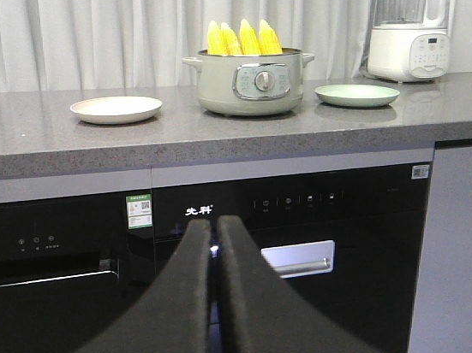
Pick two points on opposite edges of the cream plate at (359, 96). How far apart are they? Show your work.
Real size ≈ 17.6 cm
Edge pixels: (318, 96), (397, 96)
Size in the image = 397 - 318 = 79 px
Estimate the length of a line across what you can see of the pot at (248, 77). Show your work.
Real size ≈ 12.0 cm
Edge pixels: (248, 55), (249, 114)
Size in the image = √((249 - 248)² + (114 - 55)²) = 59 px
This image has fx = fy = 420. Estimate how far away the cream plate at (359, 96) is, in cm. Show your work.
Distance from the camera = focal length × real size / size in the image = 420 × 17.6 / 79 = 93.6 cm
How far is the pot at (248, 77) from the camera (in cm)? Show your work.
Distance from the camera = focal length × real size / size in the image = 420 × 12.0 / 59 = 85.4 cm
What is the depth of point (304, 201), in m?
0.85
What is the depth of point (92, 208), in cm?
76.0
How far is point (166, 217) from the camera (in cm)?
79.5
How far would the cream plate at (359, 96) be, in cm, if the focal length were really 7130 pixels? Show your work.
Distance from the camera = focal length × real size / size in the image = 7130 × 17.6 / 79 = 1588.5 cm
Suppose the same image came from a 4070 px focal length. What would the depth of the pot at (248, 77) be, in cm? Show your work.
Distance from the camera = focal length × real size / size in the image = 4070 × 12.0 / 59 = 827.8 cm
